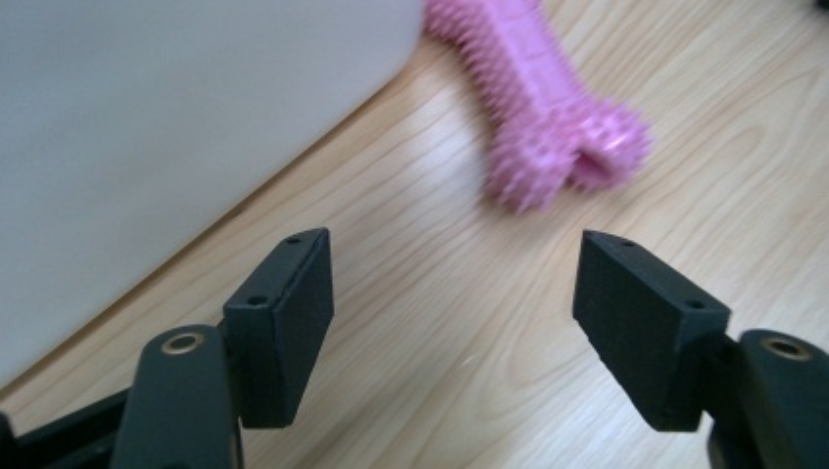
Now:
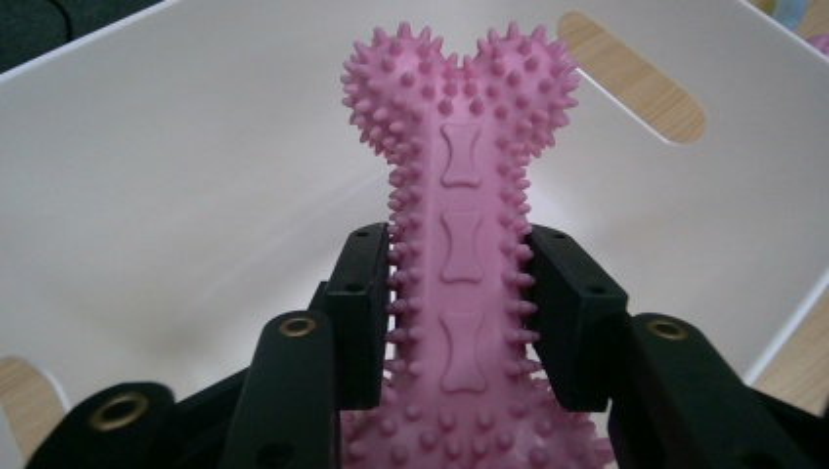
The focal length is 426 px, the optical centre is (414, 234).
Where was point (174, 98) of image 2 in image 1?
out of view
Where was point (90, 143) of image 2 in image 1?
out of view
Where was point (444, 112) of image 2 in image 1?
out of view
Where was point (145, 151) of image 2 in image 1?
out of view
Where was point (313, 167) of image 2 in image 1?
out of view
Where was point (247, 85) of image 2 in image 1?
out of view
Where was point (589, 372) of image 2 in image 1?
on the gripper
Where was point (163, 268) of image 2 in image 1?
out of view
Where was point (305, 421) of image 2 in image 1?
on the gripper
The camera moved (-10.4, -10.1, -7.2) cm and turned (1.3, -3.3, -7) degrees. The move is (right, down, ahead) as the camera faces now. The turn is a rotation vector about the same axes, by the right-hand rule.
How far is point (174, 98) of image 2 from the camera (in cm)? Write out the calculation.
Same point in image 1: out of view, so can't triangulate
Estimated depth ≈ 15.5 cm
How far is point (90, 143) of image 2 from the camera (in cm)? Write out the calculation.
Same point in image 1: out of view, so can't triangulate
Estimated depth ≈ 14.6 cm
